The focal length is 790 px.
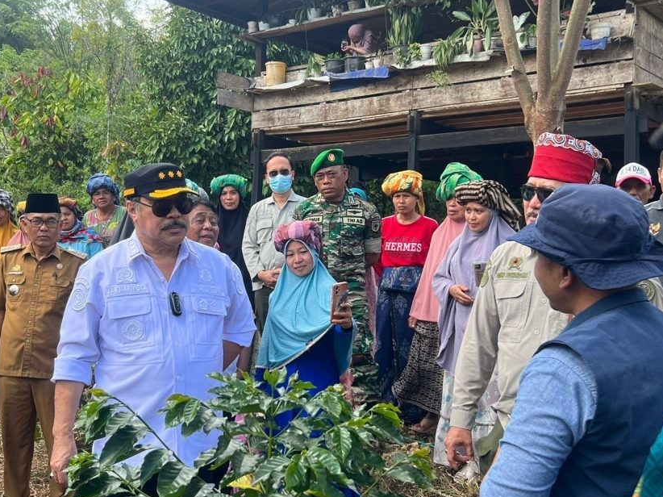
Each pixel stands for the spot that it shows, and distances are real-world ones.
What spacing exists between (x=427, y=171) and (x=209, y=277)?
32.1ft

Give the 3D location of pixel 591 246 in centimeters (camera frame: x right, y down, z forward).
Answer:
(60, 0, 184)

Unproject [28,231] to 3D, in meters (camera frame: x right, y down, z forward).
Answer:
(-1.83, -0.10, 4.71)

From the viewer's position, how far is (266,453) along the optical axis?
245cm

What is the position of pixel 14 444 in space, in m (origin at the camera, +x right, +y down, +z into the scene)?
(-1.88, 1.16, 4.58)

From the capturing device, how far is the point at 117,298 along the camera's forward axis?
116 inches

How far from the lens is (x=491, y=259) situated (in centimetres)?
308

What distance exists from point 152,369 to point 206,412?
1.85 feet

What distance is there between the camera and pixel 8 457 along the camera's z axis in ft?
15.0

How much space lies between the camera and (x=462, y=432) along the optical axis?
112 inches

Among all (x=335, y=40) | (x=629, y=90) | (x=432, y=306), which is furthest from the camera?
(x=335, y=40)

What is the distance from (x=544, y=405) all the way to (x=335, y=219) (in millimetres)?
3992

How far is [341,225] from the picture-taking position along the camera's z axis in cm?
562

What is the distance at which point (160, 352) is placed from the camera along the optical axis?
2.92 meters

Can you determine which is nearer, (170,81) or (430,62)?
(430,62)

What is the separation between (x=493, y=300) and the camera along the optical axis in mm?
3024

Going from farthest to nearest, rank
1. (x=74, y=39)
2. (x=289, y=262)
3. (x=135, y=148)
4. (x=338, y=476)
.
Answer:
1. (x=74, y=39)
2. (x=135, y=148)
3. (x=289, y=262)
4. (x=338, y=476)

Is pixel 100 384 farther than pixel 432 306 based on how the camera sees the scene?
No

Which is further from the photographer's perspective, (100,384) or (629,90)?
(629,90)

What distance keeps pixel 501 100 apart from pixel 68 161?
9399 mm

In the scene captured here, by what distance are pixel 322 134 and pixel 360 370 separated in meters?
5.23

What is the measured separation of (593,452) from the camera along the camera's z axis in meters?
1.71

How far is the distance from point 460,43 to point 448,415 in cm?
451
